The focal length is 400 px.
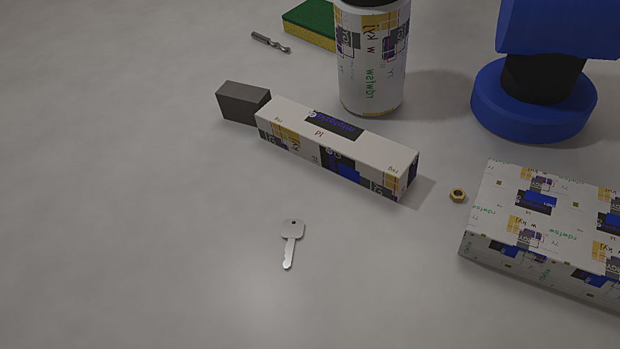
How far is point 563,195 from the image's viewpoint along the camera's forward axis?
1.086 ft

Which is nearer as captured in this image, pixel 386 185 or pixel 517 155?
pixel 386 185

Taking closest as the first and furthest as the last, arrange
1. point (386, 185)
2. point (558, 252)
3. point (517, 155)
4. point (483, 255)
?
point (558, 252) → point (483, 255) → point (386, 185) → point (517, 155)

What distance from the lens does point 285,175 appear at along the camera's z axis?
43.3 cm

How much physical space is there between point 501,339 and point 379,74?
0.27m

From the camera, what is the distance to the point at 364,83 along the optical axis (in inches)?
17.21

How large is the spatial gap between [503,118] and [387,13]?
0.16 meters

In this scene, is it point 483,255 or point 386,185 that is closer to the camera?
point 483,255

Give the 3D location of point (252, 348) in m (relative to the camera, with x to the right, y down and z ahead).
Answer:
(-0.046, 0.139, 0.317)

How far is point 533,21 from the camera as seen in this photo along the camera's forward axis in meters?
0.34

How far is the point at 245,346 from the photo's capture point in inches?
12.54

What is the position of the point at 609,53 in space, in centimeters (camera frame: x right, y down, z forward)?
(26.2, -10.6, 34.7)

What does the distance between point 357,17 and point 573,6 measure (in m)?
0.18

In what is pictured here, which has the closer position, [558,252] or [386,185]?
[558,252]

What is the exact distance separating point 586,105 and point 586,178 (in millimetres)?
77

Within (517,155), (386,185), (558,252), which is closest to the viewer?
(558,252)

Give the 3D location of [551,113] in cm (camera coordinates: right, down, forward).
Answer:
(24.4, -6.2, 40.1)

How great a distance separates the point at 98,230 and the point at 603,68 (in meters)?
0.61

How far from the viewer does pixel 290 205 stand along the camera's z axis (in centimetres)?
40.5

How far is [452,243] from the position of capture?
1.172 feet

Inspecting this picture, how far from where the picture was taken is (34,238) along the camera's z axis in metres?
0.41

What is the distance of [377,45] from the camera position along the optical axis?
0.40m

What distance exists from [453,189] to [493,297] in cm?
10.8
